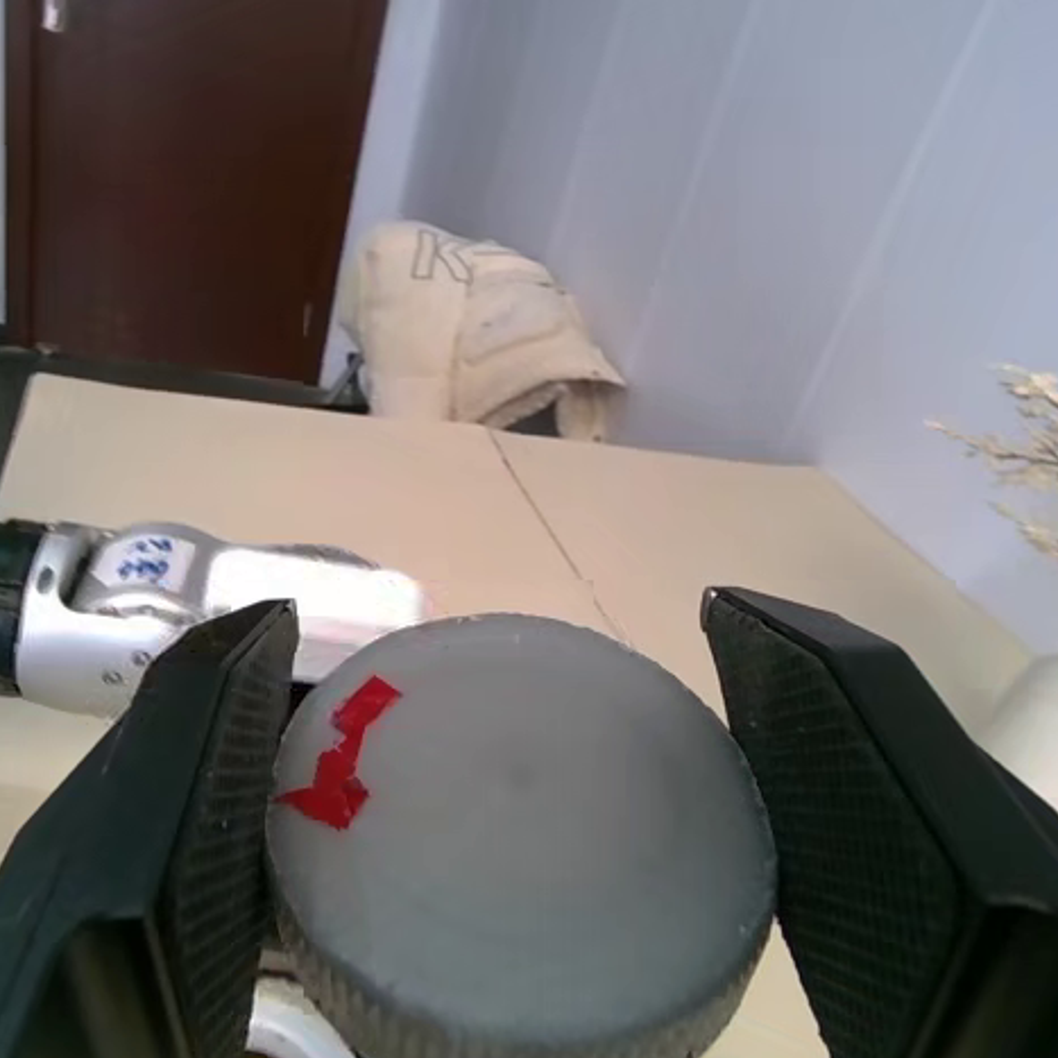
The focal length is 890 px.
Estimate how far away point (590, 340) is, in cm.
140.2
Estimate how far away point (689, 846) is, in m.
0.079
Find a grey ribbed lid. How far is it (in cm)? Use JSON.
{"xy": [542, 900], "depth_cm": 7.5}
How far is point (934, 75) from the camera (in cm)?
87.0
